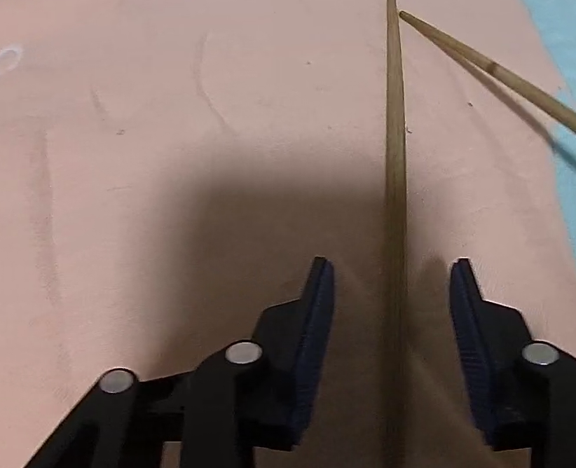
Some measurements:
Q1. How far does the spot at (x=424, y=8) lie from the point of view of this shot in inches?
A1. 8.3

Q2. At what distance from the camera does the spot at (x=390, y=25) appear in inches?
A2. 7.7

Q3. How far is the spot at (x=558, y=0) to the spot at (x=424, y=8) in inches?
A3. 5.0

